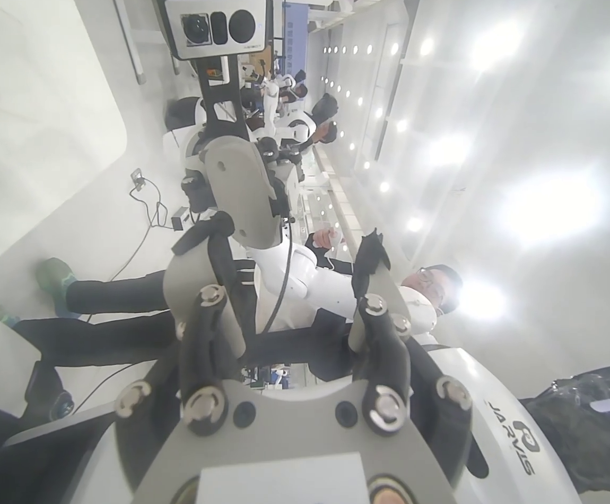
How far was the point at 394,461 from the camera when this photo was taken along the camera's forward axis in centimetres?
5.3

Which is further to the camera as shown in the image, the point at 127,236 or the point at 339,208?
the point at 339,208

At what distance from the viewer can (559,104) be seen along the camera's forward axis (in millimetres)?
2963

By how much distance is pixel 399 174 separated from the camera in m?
5.349

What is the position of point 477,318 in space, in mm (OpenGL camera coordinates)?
(2893, -1105, -4057)

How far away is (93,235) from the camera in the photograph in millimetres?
1202

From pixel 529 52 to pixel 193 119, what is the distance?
446.7 cm

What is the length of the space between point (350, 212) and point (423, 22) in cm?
411.7

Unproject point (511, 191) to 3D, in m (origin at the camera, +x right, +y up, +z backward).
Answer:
(3.027, 0.890, -3.507)

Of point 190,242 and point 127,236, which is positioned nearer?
point 190,242

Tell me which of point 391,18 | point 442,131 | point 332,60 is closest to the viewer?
point 442,131

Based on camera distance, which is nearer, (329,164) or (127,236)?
(127,236)

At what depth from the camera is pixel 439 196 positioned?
4.519m

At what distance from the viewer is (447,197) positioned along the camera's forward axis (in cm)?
438.7

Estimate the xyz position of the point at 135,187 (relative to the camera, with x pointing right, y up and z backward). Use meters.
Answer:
(-1.122, 0.426, -1.530)

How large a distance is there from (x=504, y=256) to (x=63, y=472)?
4.744 metres

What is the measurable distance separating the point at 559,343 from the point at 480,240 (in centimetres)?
163.6

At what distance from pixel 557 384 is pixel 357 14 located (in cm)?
809.0

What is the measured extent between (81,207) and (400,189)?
5.471 m

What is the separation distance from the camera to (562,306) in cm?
306.7

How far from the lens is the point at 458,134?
4.110 meters

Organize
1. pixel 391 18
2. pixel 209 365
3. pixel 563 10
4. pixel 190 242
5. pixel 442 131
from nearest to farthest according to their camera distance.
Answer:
pixel 209 365 → pixel 190 242 → pixel 563 10 → pixel 442 131 → pixel 391 18

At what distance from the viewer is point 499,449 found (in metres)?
0.294
